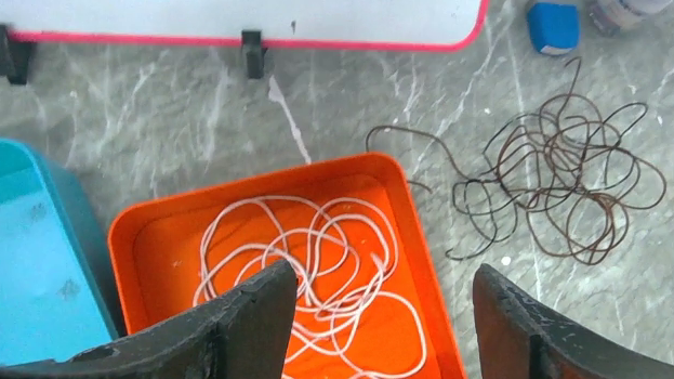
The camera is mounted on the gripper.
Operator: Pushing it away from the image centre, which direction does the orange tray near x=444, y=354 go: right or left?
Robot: Right.
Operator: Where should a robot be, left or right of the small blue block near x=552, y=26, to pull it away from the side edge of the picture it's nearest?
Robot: Left.
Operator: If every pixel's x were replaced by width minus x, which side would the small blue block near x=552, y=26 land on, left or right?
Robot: Left.
